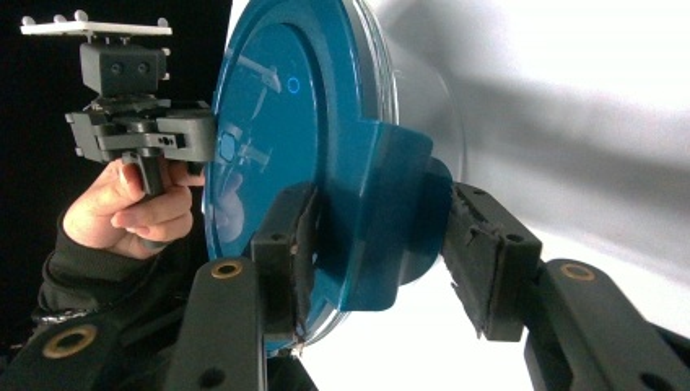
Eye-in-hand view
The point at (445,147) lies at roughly 15 centimeters from the camera.
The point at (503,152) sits 13 centimeters from the camera.
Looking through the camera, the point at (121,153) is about 21 centimeters away.
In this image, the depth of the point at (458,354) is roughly 14 centimeters.
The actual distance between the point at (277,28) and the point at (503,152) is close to 9 centimeters.
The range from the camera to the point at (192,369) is 5 centimeters.
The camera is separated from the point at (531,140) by 12 centimeters.
